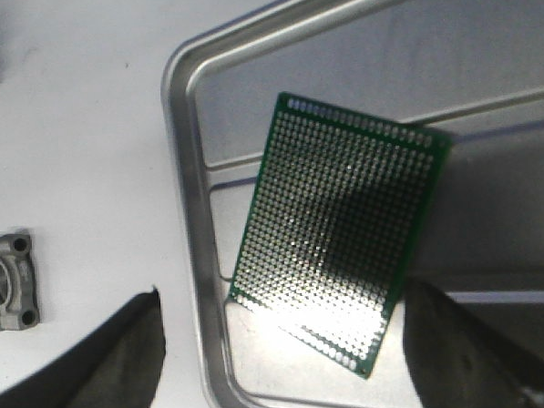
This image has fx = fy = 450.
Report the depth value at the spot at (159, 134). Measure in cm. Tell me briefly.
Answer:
Estimated at 19.3cm.
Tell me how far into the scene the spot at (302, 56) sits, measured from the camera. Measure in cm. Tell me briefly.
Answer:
14.9cm or so.
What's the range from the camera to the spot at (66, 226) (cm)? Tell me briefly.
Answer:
Estimated at 23.5cm.
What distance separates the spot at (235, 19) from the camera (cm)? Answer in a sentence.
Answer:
That's 15.7cm.
